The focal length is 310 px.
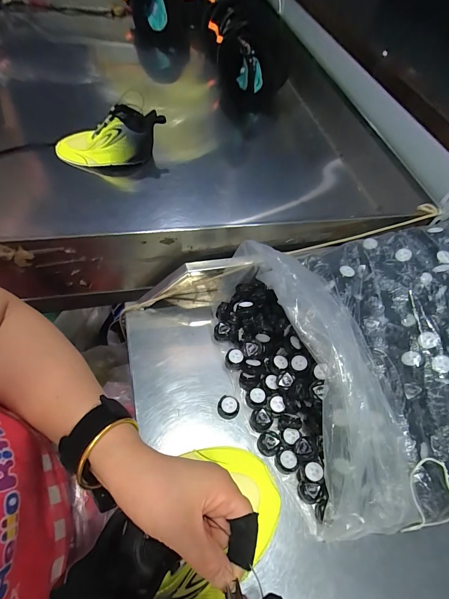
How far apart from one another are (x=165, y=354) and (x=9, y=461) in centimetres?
23.8

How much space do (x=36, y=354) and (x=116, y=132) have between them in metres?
0.48

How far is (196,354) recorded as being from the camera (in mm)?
440

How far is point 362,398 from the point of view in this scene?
1.075 ft

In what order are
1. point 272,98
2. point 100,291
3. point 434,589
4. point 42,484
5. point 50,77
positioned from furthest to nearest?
point 50,77, point 272,98, point 100,291, point 434,589, point 42,484

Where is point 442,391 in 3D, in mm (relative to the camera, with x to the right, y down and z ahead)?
(238, 103, 319)

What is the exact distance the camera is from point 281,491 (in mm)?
332

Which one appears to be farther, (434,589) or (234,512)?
(434,589)

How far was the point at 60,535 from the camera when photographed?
25.0 centimetres

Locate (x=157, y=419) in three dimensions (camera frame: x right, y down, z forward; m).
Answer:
(-0.084, 0.155, 0.372)

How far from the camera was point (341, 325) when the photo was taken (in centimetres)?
34.2

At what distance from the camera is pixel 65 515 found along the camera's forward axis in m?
0.26

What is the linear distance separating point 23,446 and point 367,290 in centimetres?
39.4

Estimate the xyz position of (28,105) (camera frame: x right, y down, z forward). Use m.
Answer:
(-0.718, -0.693, 1.249)

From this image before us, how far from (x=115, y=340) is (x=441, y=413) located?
1.04 metres

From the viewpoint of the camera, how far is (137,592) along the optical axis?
0.752 ft

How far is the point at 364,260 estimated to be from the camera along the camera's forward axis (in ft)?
1.39

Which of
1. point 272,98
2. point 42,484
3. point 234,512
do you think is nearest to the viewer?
point 234,512

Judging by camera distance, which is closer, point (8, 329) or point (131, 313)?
point (8, 329)

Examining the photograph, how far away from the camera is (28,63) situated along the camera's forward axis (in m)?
1.18

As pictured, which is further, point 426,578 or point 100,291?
point 100,291

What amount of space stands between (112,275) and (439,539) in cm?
52.1

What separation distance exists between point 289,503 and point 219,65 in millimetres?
1096
